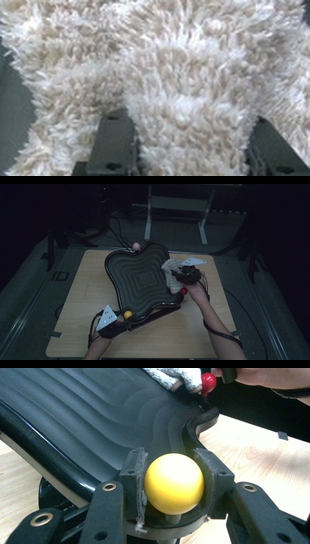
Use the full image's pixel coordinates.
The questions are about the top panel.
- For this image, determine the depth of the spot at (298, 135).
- I'd estimate 112 mm.
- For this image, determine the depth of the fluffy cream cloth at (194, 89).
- I'd estimate 95 mm.
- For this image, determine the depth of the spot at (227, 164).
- I'd estimate 87 mm.
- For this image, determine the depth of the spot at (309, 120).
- I'd estimate 115 mm.
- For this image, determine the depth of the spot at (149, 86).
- I'd estimate 97 mm.
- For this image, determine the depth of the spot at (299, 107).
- I'd estimate 118 mm.
